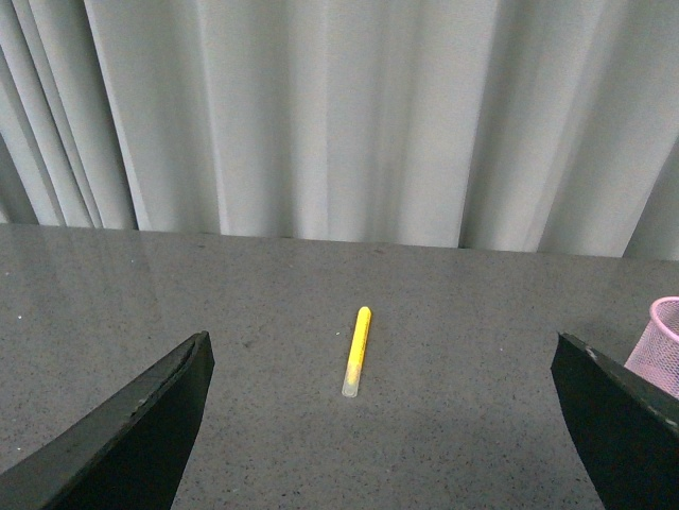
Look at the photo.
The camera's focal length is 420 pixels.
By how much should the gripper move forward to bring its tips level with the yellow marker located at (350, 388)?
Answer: roughly 8.9 inches
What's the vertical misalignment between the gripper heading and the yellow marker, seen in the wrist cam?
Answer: down 10.0 inches
